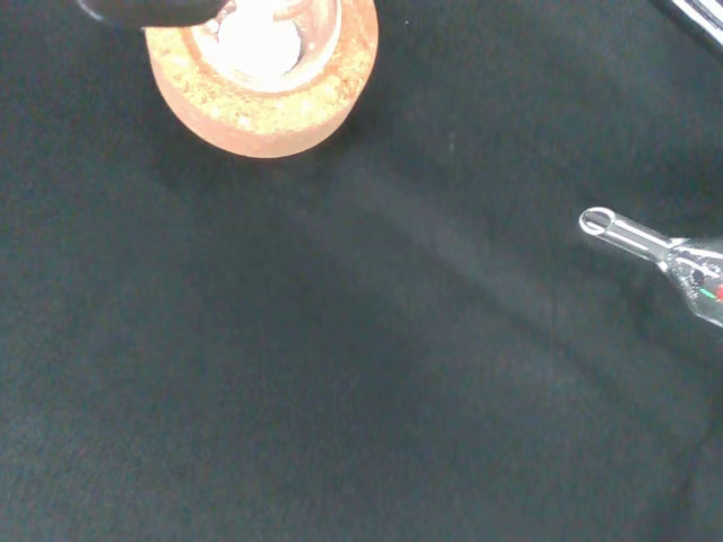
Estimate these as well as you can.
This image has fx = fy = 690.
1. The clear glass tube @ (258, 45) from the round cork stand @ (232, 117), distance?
About 2.6 centimetres
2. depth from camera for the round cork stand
About 22.8 centimetres
